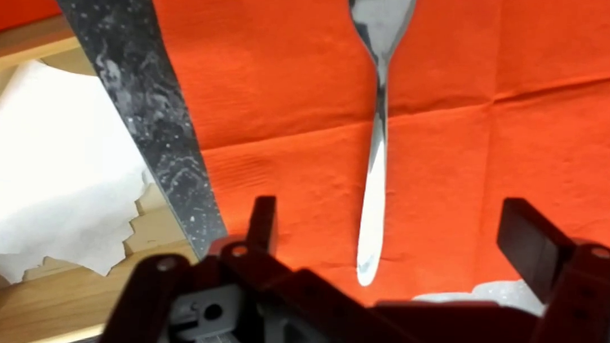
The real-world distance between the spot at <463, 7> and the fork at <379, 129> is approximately 6cm.
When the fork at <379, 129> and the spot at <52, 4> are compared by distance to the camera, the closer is the fork at <379, 129>.
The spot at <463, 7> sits 16cm from the camera.
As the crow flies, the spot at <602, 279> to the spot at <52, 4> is 32cm.
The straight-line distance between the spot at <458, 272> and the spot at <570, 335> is 17cm.
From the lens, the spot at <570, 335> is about 8cm away.
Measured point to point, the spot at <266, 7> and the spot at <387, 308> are 11cm apart.
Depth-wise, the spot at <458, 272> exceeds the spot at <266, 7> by 9cm.
